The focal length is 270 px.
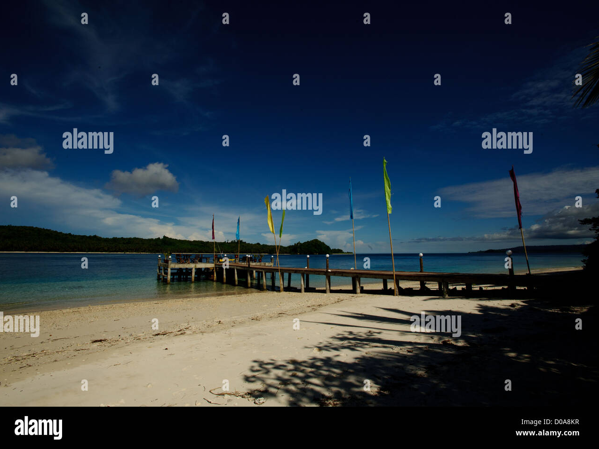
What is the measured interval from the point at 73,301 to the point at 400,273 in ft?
79.5

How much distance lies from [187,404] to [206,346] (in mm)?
3331

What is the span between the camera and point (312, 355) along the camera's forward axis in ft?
20.1

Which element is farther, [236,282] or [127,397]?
[236,282]

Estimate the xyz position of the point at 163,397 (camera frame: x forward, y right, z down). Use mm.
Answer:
(4386, -2244, 2881)

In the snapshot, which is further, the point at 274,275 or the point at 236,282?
the point at 236,282

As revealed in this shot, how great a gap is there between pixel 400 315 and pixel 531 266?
203 ft

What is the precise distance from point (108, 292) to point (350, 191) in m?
23.9

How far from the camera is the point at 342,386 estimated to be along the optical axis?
14.7 ft

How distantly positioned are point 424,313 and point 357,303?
14.1 ft

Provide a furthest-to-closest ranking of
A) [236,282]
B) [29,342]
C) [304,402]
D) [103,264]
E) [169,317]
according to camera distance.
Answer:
[103,264]
[236,282]
[169,317]
[29,342]
[304,402]

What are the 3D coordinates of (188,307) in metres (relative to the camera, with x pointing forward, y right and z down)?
(17.09, -7.16, 5.36)

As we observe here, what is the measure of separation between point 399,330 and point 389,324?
1025mm

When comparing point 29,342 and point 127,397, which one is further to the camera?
point 29,342

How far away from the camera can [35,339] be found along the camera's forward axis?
10038 mm

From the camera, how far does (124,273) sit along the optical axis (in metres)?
43.5

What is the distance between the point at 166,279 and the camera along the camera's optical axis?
126ft

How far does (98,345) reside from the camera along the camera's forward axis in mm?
8784

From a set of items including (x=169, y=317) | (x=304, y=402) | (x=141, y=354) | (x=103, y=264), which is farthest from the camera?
(x=103, y=264)

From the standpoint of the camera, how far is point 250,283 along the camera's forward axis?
32.6 meters

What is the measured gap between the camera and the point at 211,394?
14.5ft

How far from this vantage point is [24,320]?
13.4 meters

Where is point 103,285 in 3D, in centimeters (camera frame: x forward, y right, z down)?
(2875, -2133, 670)
